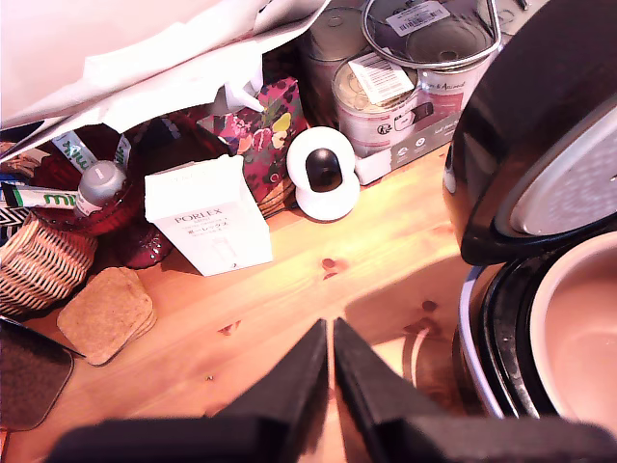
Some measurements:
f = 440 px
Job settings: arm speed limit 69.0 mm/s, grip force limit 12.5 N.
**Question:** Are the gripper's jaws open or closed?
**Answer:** The gripper's jaws look closed or very nearly closed.

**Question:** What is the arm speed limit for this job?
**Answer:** The arm speed limit is 69.0 mm/s.

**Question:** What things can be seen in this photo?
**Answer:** White box, small white camera-like device, cans, wicker basket, cork coasters, open cooker with a pot

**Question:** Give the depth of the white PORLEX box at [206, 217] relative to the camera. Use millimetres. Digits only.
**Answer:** 473

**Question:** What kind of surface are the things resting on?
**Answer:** A light wooden surface with knots

